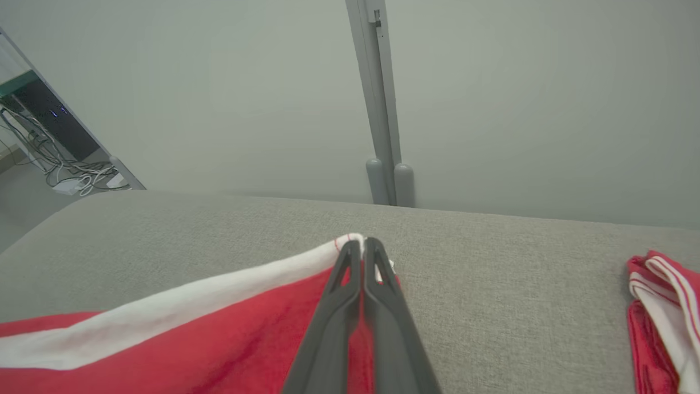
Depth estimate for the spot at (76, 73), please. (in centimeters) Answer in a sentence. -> The z-distance from the camera to the spot at (76, 73) is 76.4 centimeters.
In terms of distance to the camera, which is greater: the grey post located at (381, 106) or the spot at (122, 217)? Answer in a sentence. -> As for the grey post located at (381, 106) and the spot at (122, 217), the farther away is the grey post located at (381, 106).
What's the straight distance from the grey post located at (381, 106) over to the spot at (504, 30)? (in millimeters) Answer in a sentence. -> The segment joining the grey post located at (381, 106) and the spot at (504, 30) has a length of 224 millimeters.
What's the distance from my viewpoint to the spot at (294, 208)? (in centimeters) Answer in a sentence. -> The estimated depth of the spot at (294, 208) from the camera is 34.8 centimeters.
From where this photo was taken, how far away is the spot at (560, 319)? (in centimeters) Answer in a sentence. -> The spot at (560, 319) appears at a camera distance of 18.1 centimeters.
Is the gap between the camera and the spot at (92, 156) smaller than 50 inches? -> No
